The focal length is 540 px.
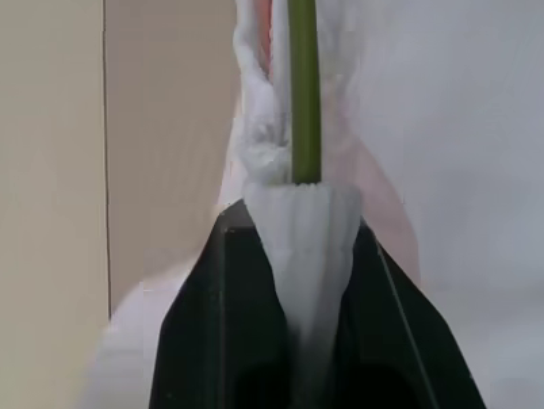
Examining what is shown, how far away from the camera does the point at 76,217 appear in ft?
0.994

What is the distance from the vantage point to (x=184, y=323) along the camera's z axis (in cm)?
6.1

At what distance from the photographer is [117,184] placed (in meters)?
0.296

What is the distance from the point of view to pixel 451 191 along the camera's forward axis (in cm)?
23.2

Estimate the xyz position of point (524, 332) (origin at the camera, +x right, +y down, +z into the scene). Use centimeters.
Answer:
(9.7, 4.9, 21.4)

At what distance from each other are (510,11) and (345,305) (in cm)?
22.5

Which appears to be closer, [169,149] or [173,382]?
[173,382]

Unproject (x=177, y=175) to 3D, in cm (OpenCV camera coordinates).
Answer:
(-5.0, -1.5, 28.0)

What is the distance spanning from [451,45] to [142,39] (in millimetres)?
178

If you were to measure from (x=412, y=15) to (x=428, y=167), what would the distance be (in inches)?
2.97

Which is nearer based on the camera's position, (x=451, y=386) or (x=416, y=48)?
(x=451, y=386)

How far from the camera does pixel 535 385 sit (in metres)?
0.208

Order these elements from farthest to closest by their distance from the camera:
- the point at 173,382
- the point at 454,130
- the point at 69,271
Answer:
the point at 69,271 > the point at 454,130 > the point at 173,382

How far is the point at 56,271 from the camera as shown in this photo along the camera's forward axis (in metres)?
0.299

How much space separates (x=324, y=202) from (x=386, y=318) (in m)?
0.015

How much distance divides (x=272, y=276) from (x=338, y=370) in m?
0.013

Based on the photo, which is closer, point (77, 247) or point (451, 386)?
point (451, 386)

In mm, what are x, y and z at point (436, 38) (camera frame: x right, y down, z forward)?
(75, -77, 248)

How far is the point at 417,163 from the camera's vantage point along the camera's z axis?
0.239 metres

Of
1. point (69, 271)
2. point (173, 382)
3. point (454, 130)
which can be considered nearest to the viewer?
point (173, 382)

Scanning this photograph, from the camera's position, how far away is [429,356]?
2.44 inches

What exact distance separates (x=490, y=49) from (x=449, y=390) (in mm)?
214

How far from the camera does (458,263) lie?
227 millimetres
